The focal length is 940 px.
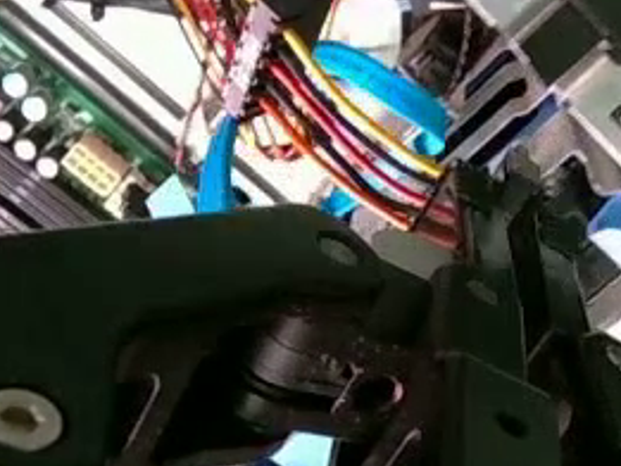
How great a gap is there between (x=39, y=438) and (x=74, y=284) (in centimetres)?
2.0

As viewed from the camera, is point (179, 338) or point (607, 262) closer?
point (179, 338)

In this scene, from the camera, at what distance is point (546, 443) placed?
0.290ft

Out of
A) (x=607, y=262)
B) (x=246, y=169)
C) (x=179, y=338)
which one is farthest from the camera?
(x=246, y=169)

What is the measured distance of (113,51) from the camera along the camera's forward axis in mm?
348

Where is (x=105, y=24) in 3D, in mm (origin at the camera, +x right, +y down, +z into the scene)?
(-70, -72, 345)

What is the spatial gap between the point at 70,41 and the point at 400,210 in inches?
8.41

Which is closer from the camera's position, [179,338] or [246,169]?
[179,338]

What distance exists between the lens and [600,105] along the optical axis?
6.45 inches

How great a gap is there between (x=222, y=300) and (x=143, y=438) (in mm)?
16

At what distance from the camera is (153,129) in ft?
1.170

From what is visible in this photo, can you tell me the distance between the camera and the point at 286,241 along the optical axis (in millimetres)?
110

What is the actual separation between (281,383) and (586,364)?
0.040 m

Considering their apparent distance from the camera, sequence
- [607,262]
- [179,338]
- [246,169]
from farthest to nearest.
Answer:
[246,169] → [607,262] → [179,338]

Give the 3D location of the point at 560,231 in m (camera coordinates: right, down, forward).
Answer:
(0.042, 0.000, 0.153)

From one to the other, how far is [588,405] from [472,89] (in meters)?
0.180

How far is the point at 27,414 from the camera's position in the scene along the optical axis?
72 mm

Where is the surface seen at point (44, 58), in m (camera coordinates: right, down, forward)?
(-0.091, -0.060, 0.348)

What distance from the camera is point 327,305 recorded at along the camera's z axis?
10.7cm

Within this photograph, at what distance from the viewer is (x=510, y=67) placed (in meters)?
0.266

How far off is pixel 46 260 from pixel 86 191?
276 millimetres

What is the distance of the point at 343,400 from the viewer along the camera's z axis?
112 millimetres
